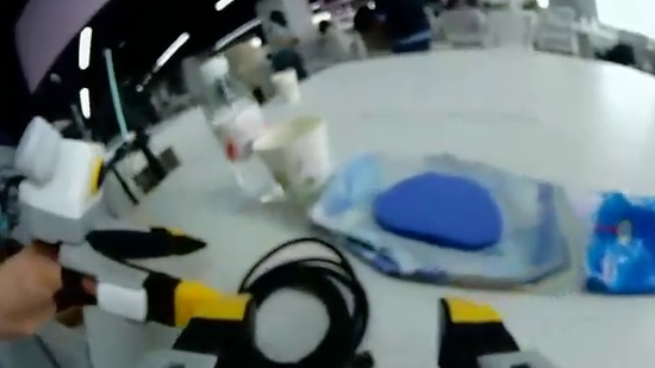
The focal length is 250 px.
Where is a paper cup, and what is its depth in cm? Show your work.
Location: (292, 148)
Endpoints: (273, 174), (327, 135)
Span in the image = sqrt((327 - 273)**2 + (174 - 135)**2) = 67 px
Physical span ~ 6.2 cm
Depth = focal length * physical span / span in the image = 250 * 6.2 / 67 = 23.1 cm
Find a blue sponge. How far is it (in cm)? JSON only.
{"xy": [441, 210], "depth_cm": 19.2}
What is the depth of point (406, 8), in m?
1.53
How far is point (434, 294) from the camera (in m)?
0.15
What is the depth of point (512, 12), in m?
1.15
